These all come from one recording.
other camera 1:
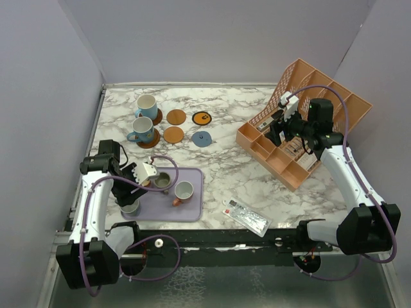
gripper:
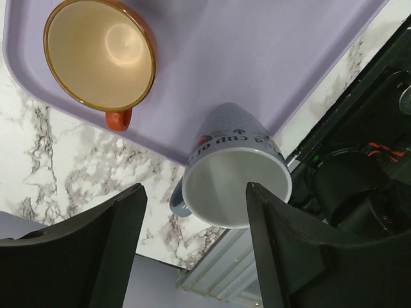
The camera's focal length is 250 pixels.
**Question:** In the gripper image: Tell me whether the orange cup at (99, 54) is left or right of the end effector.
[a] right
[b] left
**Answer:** b

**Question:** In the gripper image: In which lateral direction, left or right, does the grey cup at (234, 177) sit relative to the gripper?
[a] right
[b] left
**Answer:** a

